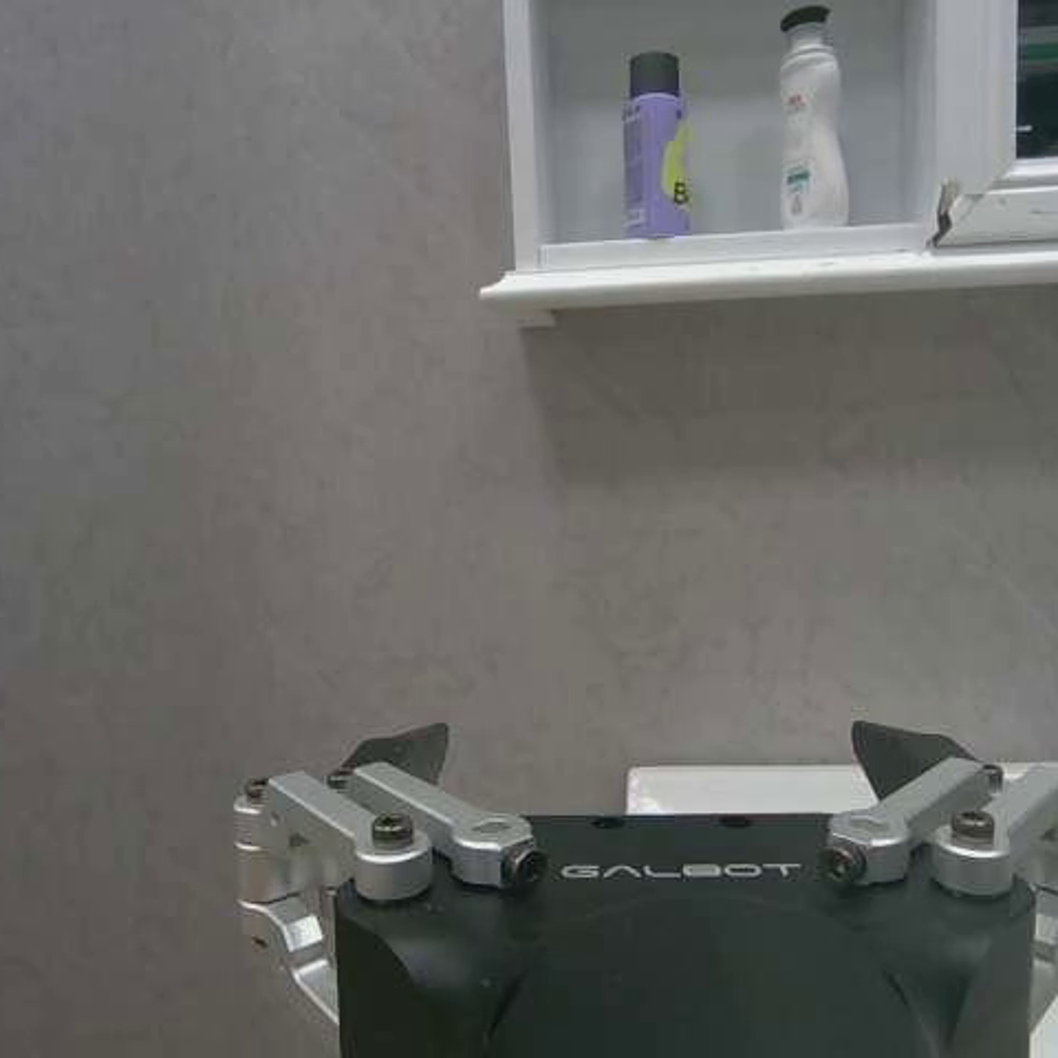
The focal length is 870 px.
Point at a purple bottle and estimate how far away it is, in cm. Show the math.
Location: (655, 115)
Opposite edges: (653, 53), (658, 236)
Span in the image = sqrt((658 - 653)^2 + (236 - 53)^2) = 183 px
Physical span ≈ 12.0 cm
Distance from the camera = focal length * physical span / span in the image = 870 * 12.0 / 183 = 57.0 cm
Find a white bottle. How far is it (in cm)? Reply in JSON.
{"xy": [812, 175], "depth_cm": 56.6}
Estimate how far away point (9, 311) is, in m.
0.711
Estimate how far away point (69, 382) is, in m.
0.714
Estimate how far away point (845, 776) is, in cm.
67.7
